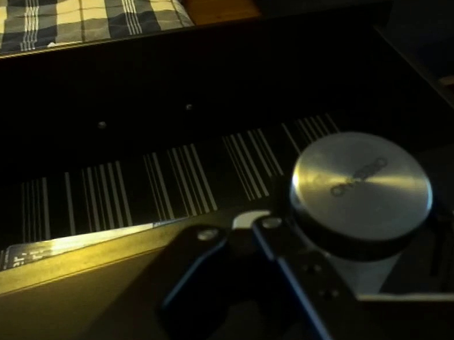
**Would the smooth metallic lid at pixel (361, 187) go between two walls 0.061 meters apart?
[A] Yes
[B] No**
A

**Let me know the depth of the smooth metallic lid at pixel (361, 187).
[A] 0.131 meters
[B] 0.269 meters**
A

